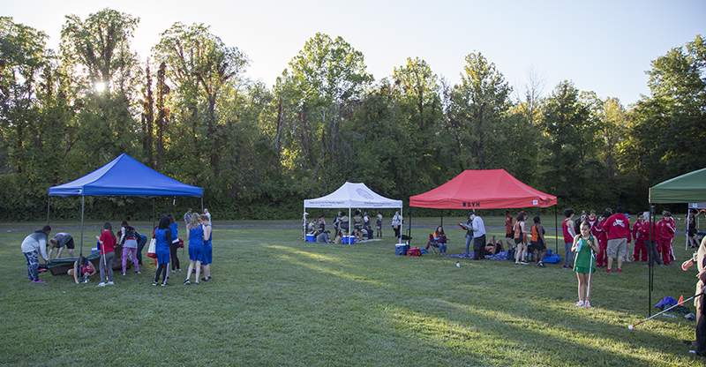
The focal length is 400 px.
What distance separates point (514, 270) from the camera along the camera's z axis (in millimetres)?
11078

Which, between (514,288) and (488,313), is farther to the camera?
(514,288)

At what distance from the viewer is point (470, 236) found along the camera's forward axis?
45.2ft

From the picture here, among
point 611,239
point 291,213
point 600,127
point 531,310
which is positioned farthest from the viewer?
point 600,127

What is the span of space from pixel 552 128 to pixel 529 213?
10.1 metres

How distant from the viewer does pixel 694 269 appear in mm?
11477

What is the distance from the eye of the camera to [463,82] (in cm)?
4366

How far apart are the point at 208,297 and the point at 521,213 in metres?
8.77

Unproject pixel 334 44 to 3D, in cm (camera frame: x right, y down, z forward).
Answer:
(-183, -1339, 3900)

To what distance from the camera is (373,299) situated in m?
7.68

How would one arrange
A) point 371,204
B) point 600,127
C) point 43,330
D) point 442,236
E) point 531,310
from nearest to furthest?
point 43,330 < point 531,310 < point 442,236 < point 371,204 < point 600,127

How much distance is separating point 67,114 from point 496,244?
3505 cm

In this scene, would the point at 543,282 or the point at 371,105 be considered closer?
the point at 543,282

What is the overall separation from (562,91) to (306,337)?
152ft

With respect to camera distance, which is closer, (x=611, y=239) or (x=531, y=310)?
(x=531, y=310)

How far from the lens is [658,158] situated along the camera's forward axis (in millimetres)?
39656

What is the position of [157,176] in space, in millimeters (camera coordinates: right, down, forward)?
(-6588, -253, 13648)

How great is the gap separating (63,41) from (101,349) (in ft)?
123

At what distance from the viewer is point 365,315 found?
260 inches

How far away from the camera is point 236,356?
4902mm

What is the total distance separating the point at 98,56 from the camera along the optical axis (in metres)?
33.5

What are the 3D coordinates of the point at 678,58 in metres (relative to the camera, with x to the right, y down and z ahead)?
(31.32, -12.03, 39.00)

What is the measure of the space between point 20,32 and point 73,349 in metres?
39.4
